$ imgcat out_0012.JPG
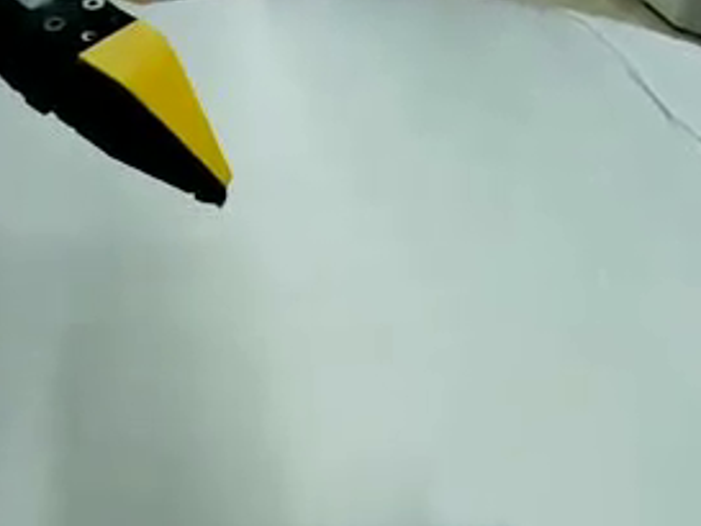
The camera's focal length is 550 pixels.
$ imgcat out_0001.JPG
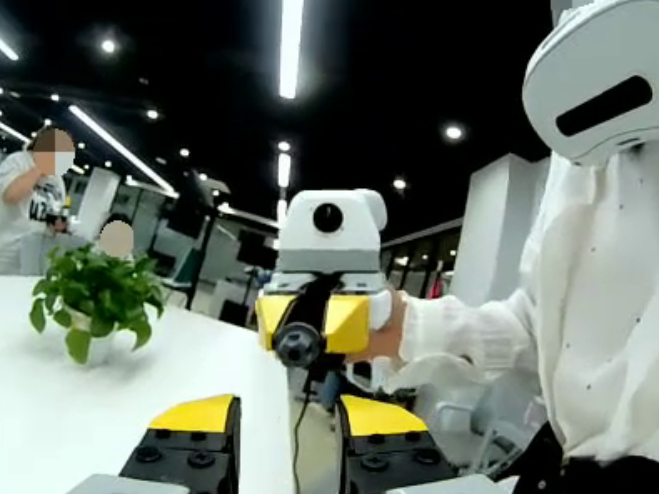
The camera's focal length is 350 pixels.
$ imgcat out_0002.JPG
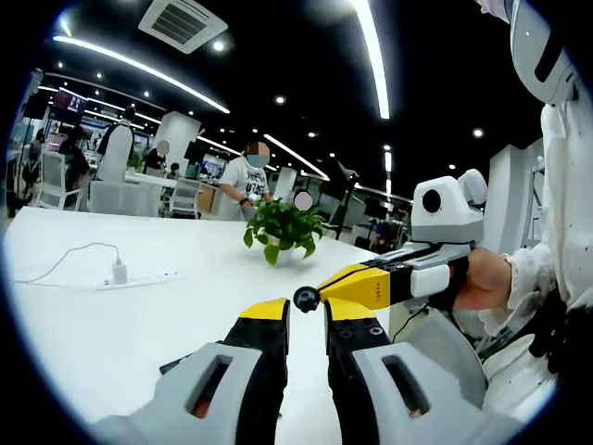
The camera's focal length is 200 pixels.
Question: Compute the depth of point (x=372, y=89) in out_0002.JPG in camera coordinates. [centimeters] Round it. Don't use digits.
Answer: two hundred forty centimetres

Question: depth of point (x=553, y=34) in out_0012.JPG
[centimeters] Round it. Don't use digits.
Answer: forty-nine centimetres

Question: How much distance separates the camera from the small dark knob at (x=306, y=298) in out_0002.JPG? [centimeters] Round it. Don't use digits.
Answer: twelve centimetres

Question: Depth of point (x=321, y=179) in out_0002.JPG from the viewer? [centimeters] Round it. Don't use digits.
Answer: five hundred fifty-seven centimetres

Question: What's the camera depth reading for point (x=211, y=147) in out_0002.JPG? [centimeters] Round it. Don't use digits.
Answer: five hundred fifty-seven centimetres

